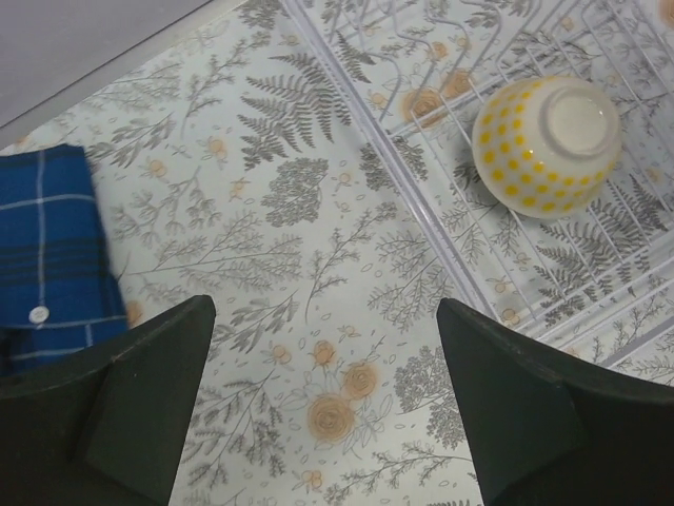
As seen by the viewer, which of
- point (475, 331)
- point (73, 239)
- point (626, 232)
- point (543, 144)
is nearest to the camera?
point (475, 331)

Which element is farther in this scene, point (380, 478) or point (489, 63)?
point (489, 63)

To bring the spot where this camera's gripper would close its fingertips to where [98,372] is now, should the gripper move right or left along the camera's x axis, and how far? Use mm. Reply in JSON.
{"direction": "left", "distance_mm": 43}

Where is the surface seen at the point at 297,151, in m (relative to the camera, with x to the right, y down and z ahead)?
(-0.028, -0.096, 0.377)

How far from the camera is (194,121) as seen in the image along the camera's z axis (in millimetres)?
381

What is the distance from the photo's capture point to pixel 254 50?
387 mm

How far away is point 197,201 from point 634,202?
394mm

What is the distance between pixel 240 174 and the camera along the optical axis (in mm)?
375

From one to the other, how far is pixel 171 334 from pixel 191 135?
311 millimetres

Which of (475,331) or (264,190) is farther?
(264,190)

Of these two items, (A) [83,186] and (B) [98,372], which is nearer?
(B) [98,372]

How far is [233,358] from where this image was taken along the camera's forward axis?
1.177 feet

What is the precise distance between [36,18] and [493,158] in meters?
0.39

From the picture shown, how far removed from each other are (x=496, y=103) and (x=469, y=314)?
26.9 centimetres

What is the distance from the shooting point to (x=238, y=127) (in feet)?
1.25

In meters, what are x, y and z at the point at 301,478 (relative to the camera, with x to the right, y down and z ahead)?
(-0.023, 0.187, 0.348)

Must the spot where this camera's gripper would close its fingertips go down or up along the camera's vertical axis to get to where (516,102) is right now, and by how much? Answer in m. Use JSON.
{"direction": "up", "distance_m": 0.135}

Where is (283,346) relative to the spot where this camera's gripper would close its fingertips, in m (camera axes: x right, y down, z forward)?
(-0.038, 0.060, 0.210)

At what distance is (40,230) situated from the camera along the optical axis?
0.34m

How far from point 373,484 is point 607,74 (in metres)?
0.42

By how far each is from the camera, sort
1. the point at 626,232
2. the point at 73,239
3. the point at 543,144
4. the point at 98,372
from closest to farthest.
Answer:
the point at 98,372, the point at 543,144, the point at 73,239, the point at 626,232

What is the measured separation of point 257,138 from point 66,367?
1.060 ft

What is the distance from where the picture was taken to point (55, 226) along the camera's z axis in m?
0.34

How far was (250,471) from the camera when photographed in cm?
34.9

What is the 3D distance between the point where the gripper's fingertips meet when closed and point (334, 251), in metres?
0.22

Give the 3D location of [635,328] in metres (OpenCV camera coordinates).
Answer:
(0.268, 0.062, 0.356)

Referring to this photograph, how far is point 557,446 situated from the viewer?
0.07 meters
